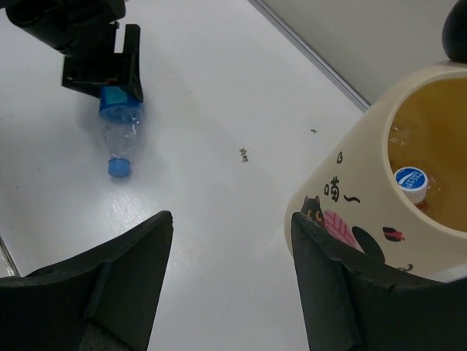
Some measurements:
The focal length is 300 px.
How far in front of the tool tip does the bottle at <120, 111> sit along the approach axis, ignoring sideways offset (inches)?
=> around 12.6 inches
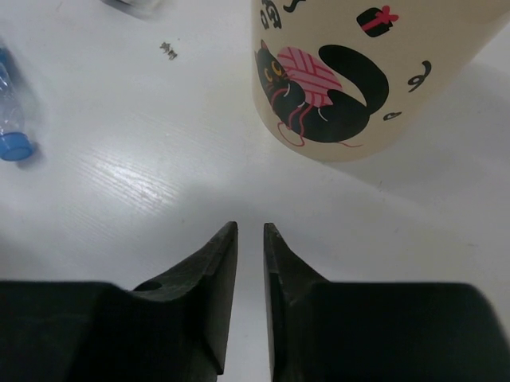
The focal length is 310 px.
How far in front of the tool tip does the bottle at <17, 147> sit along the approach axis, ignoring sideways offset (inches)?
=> around 6.9 inches
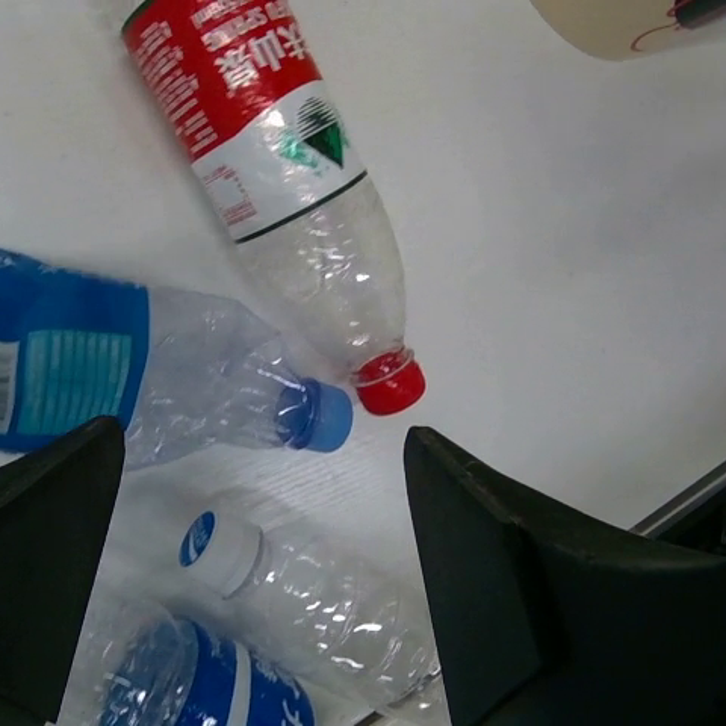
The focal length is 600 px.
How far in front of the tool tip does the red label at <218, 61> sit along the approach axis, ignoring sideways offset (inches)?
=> around 5.1 inches
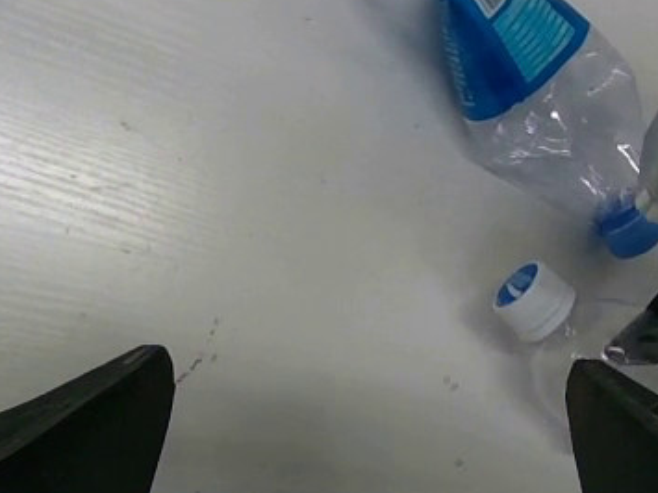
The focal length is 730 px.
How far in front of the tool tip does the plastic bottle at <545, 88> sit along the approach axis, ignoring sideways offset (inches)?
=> around 7.4 inches
